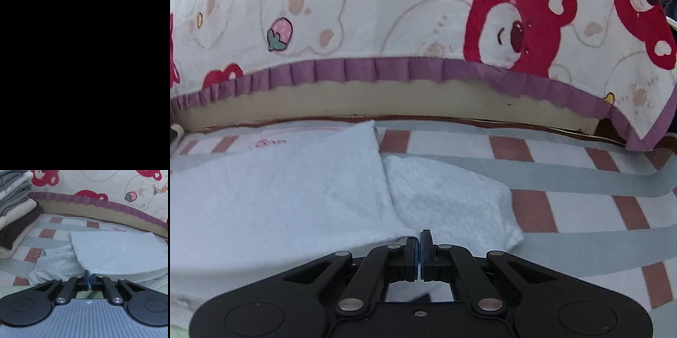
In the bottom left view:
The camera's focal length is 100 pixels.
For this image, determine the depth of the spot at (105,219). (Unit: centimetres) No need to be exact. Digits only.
58
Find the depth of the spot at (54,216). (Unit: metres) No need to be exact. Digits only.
0.55
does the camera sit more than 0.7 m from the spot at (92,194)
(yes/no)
No.
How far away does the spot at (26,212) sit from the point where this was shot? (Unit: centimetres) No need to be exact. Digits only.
33
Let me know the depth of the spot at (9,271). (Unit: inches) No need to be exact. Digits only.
10
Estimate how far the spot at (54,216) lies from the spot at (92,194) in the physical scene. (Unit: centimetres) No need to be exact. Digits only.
26
